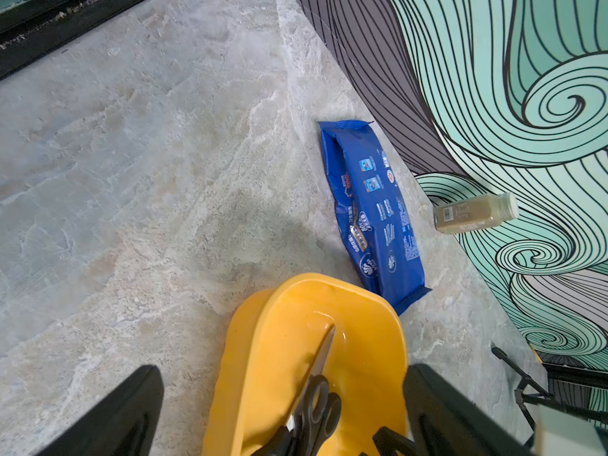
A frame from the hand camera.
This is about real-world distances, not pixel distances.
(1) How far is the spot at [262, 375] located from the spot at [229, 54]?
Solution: Around 0.282 m.
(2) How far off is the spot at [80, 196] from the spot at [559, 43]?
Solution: Around 0.491 m.
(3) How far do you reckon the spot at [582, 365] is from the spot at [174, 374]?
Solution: Around 1.056 m.
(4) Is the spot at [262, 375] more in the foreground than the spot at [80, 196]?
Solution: No.
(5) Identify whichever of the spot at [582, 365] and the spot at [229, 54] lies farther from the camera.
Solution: The spot at [582, 365].
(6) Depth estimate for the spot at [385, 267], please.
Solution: Around 0.300 m.
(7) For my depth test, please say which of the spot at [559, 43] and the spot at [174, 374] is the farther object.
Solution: The spot at [559, 43].
